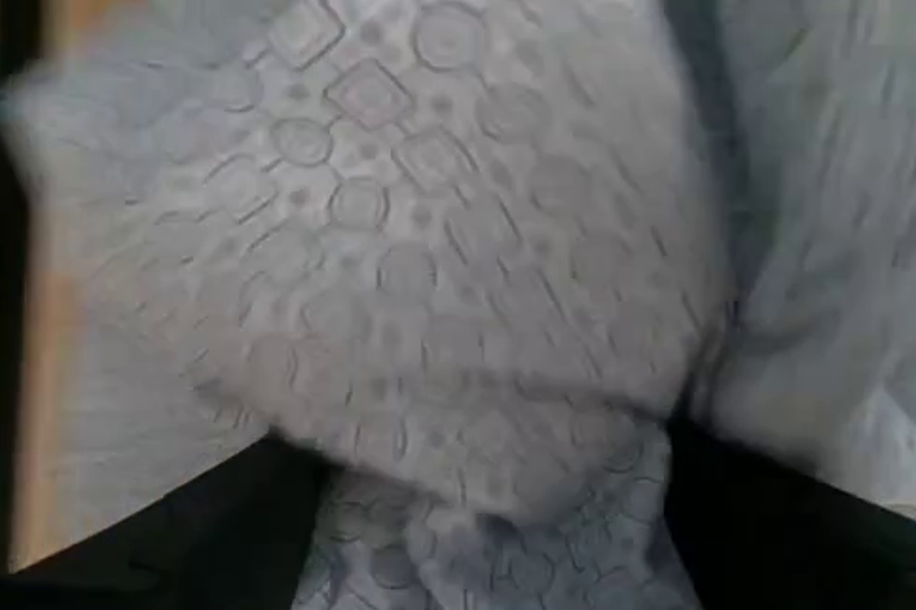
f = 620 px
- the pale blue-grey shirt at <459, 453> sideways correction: 6 mm left.
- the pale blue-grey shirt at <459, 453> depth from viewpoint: 89 mm.
